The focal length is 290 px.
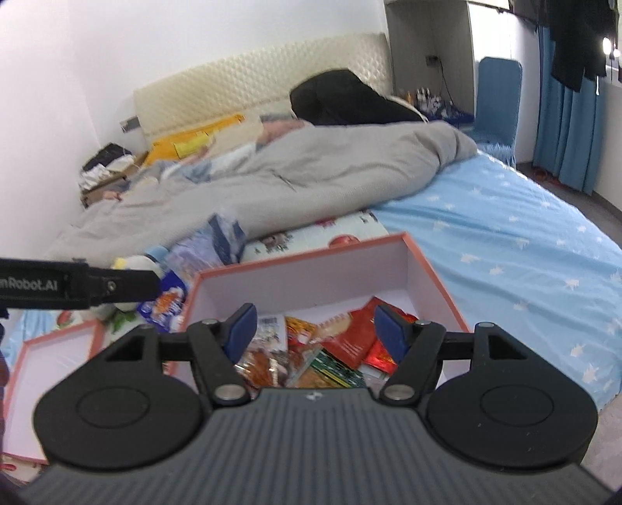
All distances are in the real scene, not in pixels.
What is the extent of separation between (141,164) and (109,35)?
1.12 metres

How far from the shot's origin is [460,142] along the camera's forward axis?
0.81 meters

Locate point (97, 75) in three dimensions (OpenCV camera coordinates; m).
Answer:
(-1.662, -1.261, 1.447)

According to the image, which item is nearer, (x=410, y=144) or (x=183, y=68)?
(x=410, y=144)

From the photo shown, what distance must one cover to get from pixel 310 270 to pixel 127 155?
1954 mm

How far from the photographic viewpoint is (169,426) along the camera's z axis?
0.138ft

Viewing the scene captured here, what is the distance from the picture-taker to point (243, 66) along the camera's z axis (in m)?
1.60

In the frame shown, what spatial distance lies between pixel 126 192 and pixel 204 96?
0.95 meters

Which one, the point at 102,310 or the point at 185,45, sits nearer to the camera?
the point at 102,310

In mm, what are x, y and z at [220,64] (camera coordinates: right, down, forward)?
(-625, -1162, 1569)

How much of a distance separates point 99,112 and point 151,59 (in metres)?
0.60

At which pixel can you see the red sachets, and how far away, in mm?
(358, 338), 381 mm

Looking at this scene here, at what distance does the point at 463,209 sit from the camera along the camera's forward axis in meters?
0.63

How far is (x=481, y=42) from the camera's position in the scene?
4.173 ft

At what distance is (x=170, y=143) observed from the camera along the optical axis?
5.165 feet

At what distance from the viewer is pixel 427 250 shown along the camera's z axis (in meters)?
0.54

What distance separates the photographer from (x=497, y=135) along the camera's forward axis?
1409 mm

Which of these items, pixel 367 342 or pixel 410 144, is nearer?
pixel 367 342

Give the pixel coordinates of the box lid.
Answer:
(51,361)
